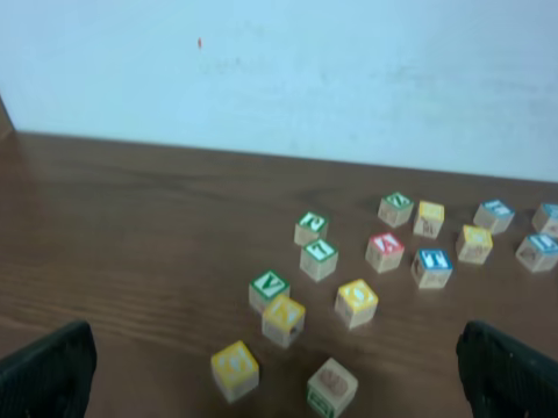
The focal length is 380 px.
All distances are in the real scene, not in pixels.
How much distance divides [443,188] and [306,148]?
21.5 centimetres

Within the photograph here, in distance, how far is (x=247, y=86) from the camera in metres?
0.552

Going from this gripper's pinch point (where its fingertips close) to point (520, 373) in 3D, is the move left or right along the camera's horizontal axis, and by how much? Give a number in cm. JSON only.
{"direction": "right", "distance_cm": 4.9}

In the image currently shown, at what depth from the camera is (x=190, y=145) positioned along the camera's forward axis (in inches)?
24.73

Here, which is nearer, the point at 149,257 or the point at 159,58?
the point at 149,257

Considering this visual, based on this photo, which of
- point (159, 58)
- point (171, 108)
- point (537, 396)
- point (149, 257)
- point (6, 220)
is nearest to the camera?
point (537, 396)

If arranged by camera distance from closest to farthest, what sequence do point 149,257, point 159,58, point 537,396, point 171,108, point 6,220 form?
point 537,396 → point 149,257 → point 6,220 → point 159,58 → point 171,108

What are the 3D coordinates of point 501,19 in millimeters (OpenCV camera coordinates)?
(271, -232, 459)

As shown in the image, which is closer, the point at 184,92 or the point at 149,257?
the point at 149,257

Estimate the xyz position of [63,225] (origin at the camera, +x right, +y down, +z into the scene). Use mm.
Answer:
(-272, 21, 469)

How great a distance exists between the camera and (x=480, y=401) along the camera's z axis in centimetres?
8.7

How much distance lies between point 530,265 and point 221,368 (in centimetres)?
36.9

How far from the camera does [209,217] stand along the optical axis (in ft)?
1.612

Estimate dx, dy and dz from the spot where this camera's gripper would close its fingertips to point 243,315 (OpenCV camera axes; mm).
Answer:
(-34, 73, 284)

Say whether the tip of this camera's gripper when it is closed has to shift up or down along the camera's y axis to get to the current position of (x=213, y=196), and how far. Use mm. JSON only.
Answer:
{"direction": "up", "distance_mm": 51}

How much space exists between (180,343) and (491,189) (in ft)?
1.586

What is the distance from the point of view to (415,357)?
35.2cm

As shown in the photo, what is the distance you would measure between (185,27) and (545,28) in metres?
0.456

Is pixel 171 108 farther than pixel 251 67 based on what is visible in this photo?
Yes

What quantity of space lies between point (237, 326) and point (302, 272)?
99mm

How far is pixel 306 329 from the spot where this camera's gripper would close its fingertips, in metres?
0.290

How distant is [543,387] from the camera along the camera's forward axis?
0.067 meters

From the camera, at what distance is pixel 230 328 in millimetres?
367

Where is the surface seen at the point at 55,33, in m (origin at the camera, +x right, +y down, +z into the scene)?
(-0.325, -0.256, 0.538)

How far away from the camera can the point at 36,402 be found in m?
0.073

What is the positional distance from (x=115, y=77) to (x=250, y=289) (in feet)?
1.330

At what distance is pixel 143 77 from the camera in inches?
22.17
